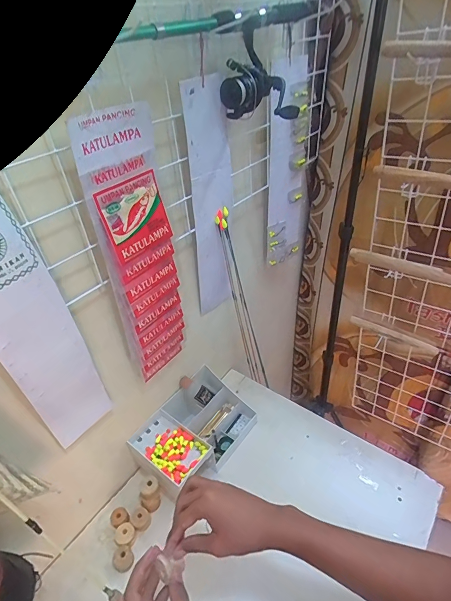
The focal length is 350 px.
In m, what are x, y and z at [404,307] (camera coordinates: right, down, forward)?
(0.448, 0.018, 0.882)

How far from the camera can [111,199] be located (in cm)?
44.0

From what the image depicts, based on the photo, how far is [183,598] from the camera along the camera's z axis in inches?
15.15

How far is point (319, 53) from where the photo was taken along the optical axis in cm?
69.2

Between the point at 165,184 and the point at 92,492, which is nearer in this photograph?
the point at 165,184

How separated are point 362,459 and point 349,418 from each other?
0.596 meters

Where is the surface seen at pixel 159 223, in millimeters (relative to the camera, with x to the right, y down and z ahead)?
(-93, -109, 499)

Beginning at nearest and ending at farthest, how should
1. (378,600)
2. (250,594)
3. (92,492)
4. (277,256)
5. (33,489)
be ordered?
(378,600) → (33,489) → (250,594) → (92,492) → (277,256)

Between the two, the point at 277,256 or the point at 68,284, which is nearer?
the point at 68,284

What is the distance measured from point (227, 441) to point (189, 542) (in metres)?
0.336

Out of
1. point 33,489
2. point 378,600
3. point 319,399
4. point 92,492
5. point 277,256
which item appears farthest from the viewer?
point 319,399

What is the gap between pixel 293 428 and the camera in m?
0.754

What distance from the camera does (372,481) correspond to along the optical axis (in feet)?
2.187

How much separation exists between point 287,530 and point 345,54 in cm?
81.8

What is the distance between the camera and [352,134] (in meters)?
0.741

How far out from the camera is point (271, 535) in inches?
15.01

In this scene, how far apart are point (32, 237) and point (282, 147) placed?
495 millimetres

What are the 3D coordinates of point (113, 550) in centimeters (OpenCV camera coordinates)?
(-19.6, 43.6, 61.4)

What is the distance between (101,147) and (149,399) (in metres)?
0.468

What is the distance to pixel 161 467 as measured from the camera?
629 mm

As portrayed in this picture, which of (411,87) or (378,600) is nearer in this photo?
(378,600)

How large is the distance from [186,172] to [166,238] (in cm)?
10.9

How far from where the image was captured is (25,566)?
1.617ft
